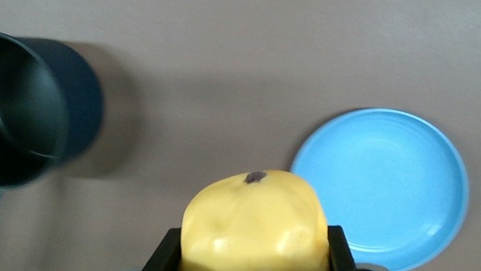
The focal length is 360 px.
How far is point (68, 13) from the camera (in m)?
0.438
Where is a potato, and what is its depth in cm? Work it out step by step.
Pixel: (255, 239)
Edge pixels: (181, 252), (329, 252)
Size in the image = 329 - 181 = 148 px
True size ~ 5.3 cm
Distance from the camera = focal length * true size / size in the image = 360 * 5.3 / 148 = 12.9 cm
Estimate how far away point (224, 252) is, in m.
0.118
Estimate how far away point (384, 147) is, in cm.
41.2
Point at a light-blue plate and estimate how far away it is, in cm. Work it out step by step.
Pixel: (390, 183)
Edge pixels: (341, 115), (440, 252)
Size in the image = sqrt((440 - 341)**2 + (252 - 115)**2) = 169 px
True size ~ 19.1 cm
Distance from the camera = focal length * true size / size in the image = 360 * 19.1 / 169 = 40.7 cm
